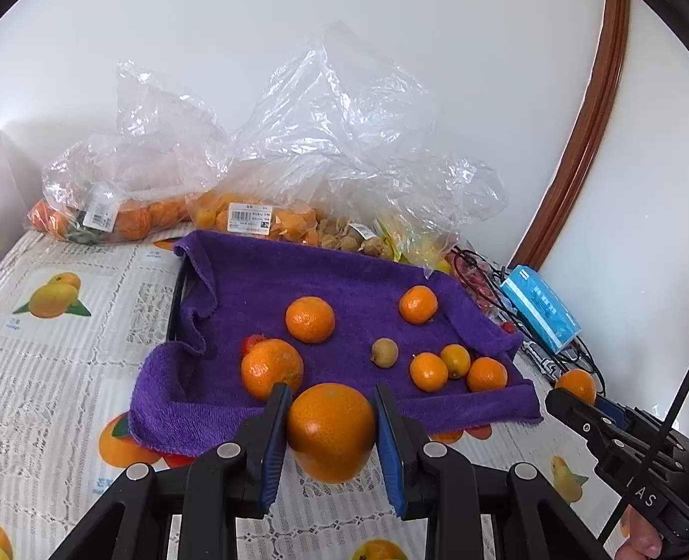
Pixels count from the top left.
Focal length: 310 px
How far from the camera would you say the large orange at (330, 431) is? roughly 3.5in
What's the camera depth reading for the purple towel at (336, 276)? roughly 14.1in
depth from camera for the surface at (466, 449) roughly 8.7in
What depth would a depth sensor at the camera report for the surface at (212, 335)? roughly 8.8in
